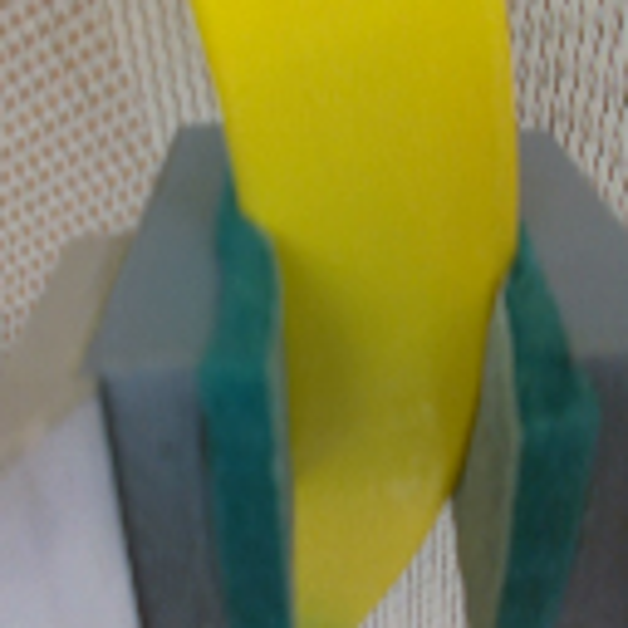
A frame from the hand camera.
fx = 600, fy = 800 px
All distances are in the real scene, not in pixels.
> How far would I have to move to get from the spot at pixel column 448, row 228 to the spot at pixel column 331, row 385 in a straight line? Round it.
That's roughly 2 centimetres.
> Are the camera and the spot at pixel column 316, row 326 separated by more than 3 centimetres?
yep
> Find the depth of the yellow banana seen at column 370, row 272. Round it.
6 centimetres.
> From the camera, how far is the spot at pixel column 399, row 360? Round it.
It's roughly 7 centimetres from the lens.
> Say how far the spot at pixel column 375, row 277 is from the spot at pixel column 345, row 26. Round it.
Looks like 2 centimetres.
